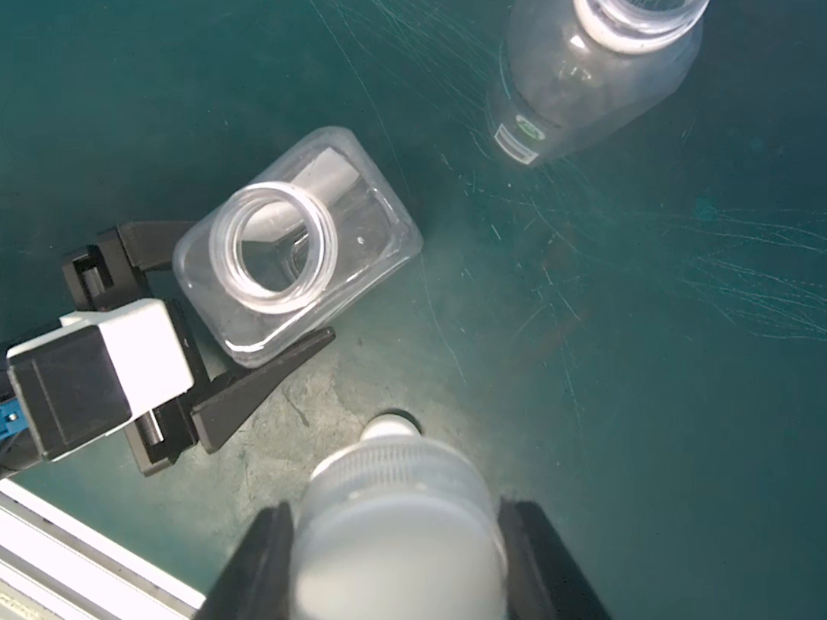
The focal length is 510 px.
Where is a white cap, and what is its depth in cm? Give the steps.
Position in the image: (399, 554)
Edges: (291, 555), (505, 555)
Apparent span = 505 - 291 = 214 px
Real span: about 3.6 cm
Distance from the camera = focal length * real span / apparent span = 510 * 3.6 / 214 = 8.6 cm
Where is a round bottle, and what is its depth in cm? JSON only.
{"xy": [595, 40], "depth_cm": 17.0}
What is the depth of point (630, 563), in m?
0.303
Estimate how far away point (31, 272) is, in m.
0.345
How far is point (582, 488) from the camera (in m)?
0.307
